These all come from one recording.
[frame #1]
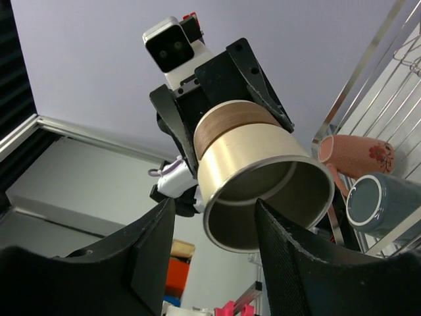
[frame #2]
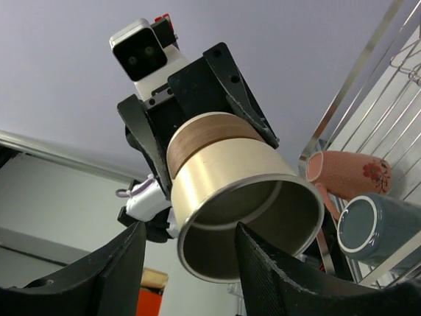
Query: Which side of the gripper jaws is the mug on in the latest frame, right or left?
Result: right
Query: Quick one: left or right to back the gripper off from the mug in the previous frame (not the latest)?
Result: left
